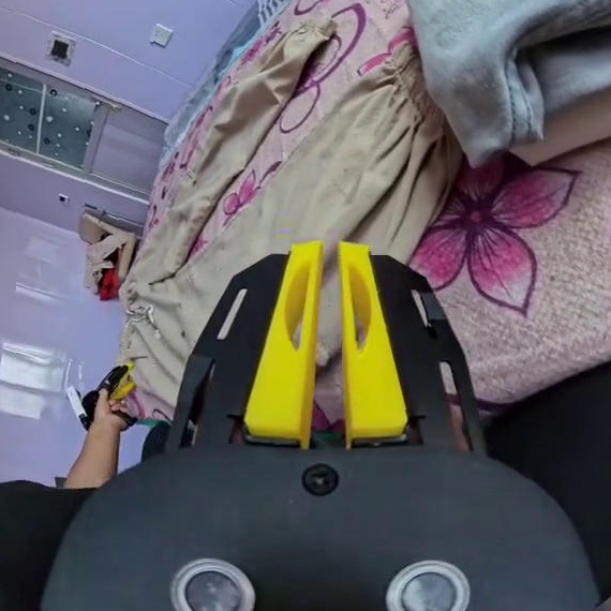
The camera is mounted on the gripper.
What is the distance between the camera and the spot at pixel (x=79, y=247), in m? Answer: approximately 2.210 m
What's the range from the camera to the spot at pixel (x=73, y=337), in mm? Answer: approximately 2002 mm
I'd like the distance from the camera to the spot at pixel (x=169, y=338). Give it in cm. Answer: approximately 53.0 cm
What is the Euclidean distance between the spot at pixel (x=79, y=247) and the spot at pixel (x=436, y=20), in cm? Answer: approximately 295.4 cm
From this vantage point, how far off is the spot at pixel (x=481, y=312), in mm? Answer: approximately 158 mm
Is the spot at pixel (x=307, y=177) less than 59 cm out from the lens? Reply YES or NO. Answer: YES
